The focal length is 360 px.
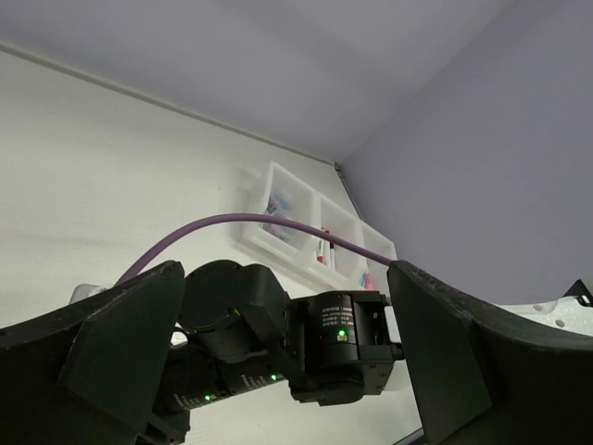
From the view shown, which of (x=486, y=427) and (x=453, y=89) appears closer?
(x=486, y=427)

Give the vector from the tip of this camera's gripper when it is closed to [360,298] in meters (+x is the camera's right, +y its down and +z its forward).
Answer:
(0.056, 0.041, 0.148)

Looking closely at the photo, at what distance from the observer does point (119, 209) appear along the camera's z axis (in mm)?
518

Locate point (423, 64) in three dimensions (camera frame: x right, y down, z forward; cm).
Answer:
(31.8, -41.6, 91.7)

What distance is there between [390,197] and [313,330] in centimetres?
79.5

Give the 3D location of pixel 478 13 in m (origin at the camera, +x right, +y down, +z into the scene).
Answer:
(0.419, -0.500, 0.838)

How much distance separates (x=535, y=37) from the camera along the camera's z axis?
791 mm

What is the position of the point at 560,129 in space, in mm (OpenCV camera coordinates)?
(537, -202, 738)

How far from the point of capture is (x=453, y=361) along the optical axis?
0.087 metres

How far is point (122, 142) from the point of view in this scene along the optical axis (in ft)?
1.960

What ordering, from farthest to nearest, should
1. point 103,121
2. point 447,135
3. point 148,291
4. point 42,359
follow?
point 447,135 → point 103,121 → point 148,291 → point 42,359

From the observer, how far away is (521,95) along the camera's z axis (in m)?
0.800

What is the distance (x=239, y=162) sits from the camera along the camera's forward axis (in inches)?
30.86

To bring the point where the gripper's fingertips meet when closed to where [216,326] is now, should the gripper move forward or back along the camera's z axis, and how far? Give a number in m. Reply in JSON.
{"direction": "forward", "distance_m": 0.075}

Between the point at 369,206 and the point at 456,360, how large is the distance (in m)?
1.003

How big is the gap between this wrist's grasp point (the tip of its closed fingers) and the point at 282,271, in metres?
0.524

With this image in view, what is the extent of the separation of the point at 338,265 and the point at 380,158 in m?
0.435

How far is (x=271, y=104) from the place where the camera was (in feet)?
2.856

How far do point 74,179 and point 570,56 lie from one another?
947 mm

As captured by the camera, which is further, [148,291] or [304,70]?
[304,70]

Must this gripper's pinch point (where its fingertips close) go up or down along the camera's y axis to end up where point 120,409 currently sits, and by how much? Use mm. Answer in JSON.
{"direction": "down", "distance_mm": 33}

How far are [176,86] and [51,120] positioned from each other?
279 mm

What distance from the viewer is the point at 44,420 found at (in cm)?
7.0

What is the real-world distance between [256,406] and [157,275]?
41.9 centimetres

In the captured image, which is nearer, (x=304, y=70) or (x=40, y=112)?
(x=40, y=112)

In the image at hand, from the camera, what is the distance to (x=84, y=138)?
55.1cm

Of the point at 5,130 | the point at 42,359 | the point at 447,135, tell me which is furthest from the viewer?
the point at 447,135
